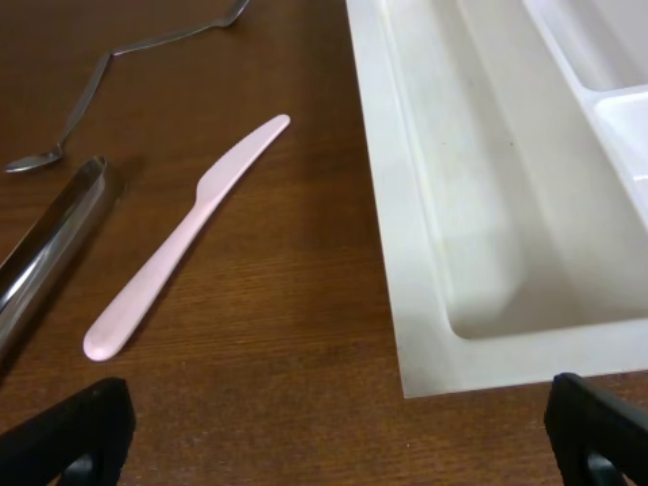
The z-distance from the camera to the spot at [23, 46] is 39.8 cm.
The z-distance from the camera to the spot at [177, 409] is 19.8 cm.
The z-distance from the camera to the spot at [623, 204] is 16.1 cm.
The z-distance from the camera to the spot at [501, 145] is 23.6 cm.
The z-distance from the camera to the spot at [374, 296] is 20.7 cm.
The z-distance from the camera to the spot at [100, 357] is 21.6 cm.
